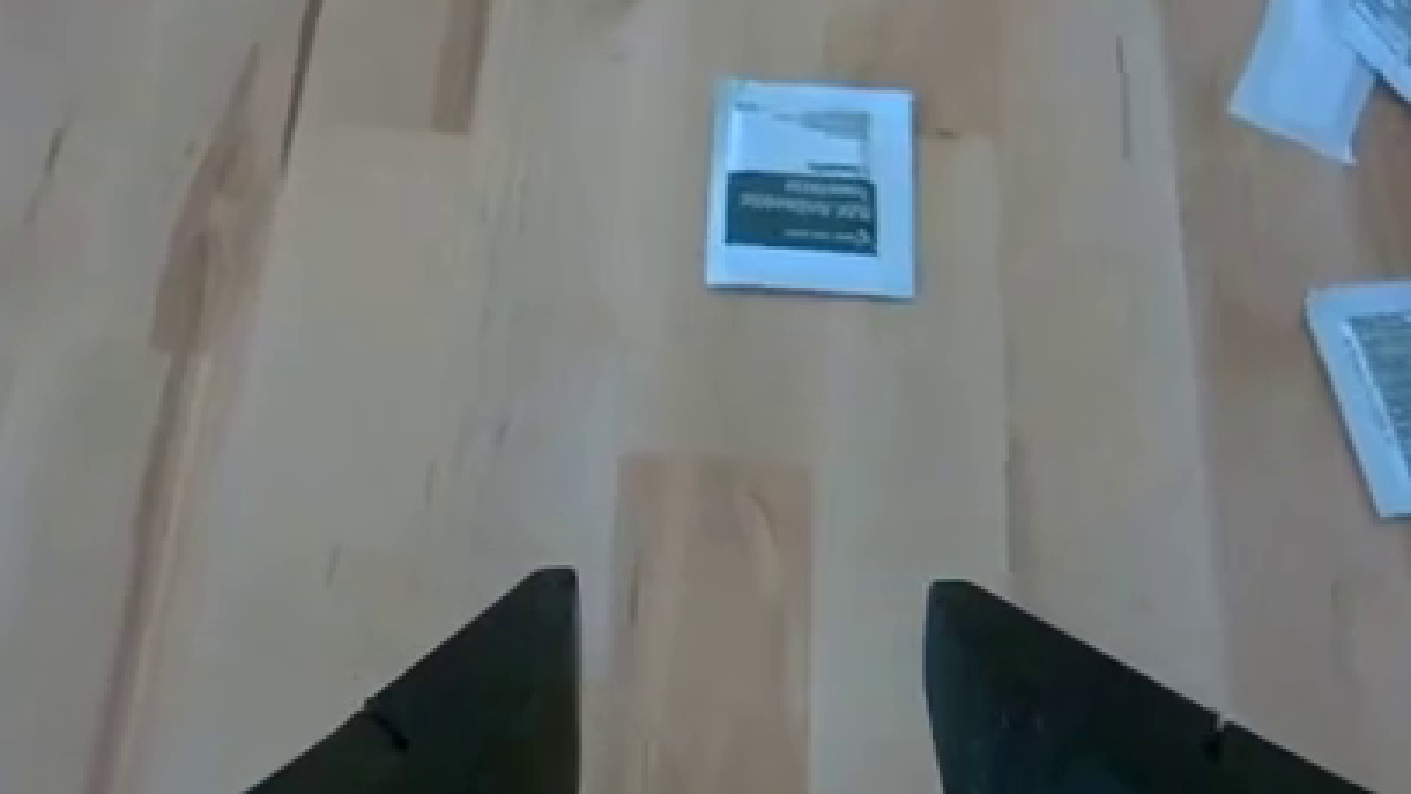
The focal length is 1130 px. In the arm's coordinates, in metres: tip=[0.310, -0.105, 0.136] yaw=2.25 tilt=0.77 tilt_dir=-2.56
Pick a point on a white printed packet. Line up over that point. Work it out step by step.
White printed packet: pixel (812, 147)
Where the gripper would land: (660, 783)
Offset right in the image ~ 0.038 m
Offset up in the image ~ 0.149 m
Image right, in the arm's axes = (cos(yaw), sin(yaw)) = (cos(2.25), sin(2.25)) = (-0.628, 0.778)
Image up, in the arm's axes = (-sin(yaw), cos(yaw)) = (-0.778, -0.628)
Move = offset right * image right + offset up * image up = 0.038 * (-0.628, 0.778) + 0.149 * (-0.778, -0.628) = (-0.140, -0.064) m
Goal = tip + move = (0.310, -0.105) + (-0.140, -0.064) = (0.170, -0.169) m
Length of the move = sqrt((-0.140)**2 + (-0.064)**2) = 0.154 m
Lined up before the move (within 0.02 m)? 0.154 >= 0.02, so no
